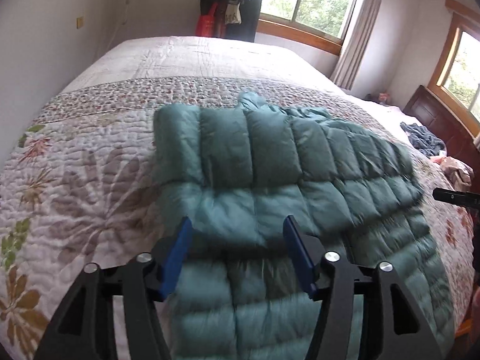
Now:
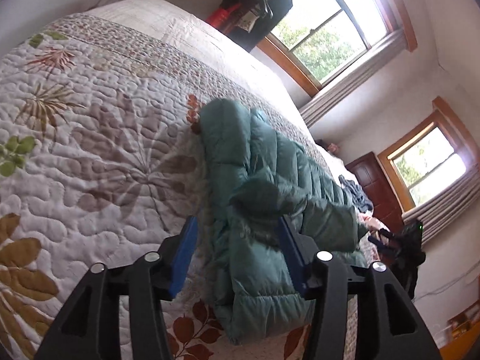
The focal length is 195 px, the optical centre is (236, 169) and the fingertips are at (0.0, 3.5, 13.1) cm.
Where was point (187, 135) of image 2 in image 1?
[152, 162]
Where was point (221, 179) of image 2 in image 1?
[165, 203]
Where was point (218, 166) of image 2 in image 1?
[162, 190]
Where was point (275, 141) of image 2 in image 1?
[242, 128]
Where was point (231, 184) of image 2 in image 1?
[176, 207]
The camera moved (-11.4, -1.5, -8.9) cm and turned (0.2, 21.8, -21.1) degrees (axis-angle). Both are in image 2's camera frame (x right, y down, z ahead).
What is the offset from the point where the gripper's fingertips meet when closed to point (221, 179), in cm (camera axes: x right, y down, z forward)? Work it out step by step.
Match in image 1: (165, 203)
Lens distortion: small
Corrected for the turn = (165, 203) rotated by (-0.2, -21.8, 21.1) degrees = (52, 161)
Parallax in x = 52 - 221 = -169 px
Pixels from centre = 52 - 236 = -184 px
Depth = (focal length * move right - pixels from centre * move ahead) / parallax = (195 * (-11.4) - (-184) * (-8.9)) / (-169) = (-2223 - 1637.6) / (-169) = -3860.6 / (-169) = 22.8 cm
Right of the camera = (x - centre x) * depth / focal length = (221 - 236) * 22.8 / 195 = -1.8 cm
Down from the camera = (y - centre y) * depth / focal length = (179 - 169) * 22.8 / 195 = 1.2 cm
From the fingertips = (right, down, depth) - fingertips = (-1.8, 1.2, 22.8) - (0.0, 3.5, 13.1) = (-1.8, -2.3, 9.7) cm
If I closed now, would that point be between the fingertips? no
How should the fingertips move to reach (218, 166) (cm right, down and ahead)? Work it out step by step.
Match in image 1: (162, 190)
Lens distortion: small
Corrected for the turn = (162, 190) rotated by (-0.2, -21.8, 21.1) degrees = (55, 145)
Parallax in x = 55 - 218 = -163 px
Pixels from centre = 55 - 236 = -181 px
Depth = (focal length * move right - pixels from centre * move ahead) / parallax = (195 * (-11.4) - (-181) * (-8.9)) / (-163) = (-2223 - 1610.9) / (-163) = -3833.9 / (-163) = 23.5 cm
Right of the camera = (x - centre x) * depth / focal length = (218 - 236) * 23.5 / 195 = -2.2 cm
Down from the camera = (y - centre y) * depth / focal length = (166 - 169) * 23.5 / 195 = -0.4 cm
From the fingertips = (right, down, depth) - fingertips = (-2.2, -0.4, 23.5) - (0.0, 3.5, 13.1) = (-2.2, -3.9, 10.4) cm
If I closed now, would that point be between the fingertips? no
